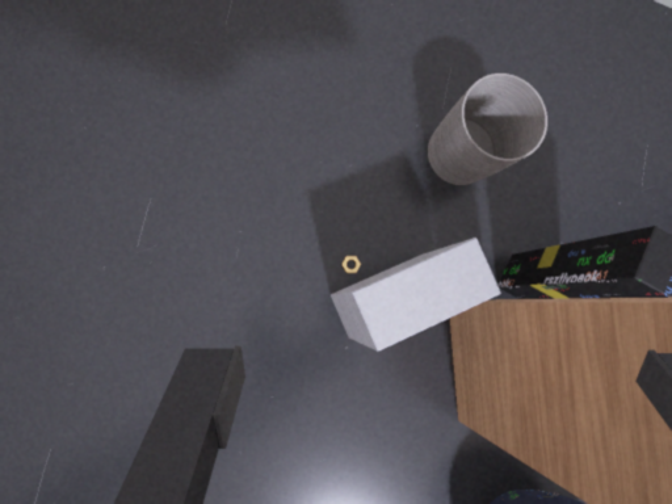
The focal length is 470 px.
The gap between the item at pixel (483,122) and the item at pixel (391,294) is 64 mm.
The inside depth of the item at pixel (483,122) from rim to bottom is 74 mm.
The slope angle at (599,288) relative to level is 90 degrees.
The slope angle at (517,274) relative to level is 90 degrees.
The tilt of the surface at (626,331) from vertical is 0 degrees.
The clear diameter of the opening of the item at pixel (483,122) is 60 mm.
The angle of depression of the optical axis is 80 degrees.
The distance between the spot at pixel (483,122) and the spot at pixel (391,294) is 202 mm.
